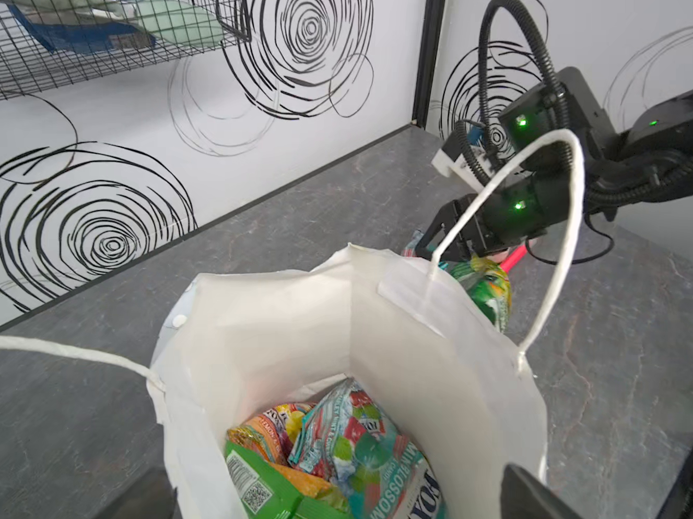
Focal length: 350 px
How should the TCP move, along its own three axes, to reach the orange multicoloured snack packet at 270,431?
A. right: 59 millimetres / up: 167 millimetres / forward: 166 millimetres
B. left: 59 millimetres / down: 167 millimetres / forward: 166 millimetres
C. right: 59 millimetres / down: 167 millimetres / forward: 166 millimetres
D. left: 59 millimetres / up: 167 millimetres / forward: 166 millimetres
B

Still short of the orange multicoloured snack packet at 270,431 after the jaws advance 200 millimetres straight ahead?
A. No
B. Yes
A

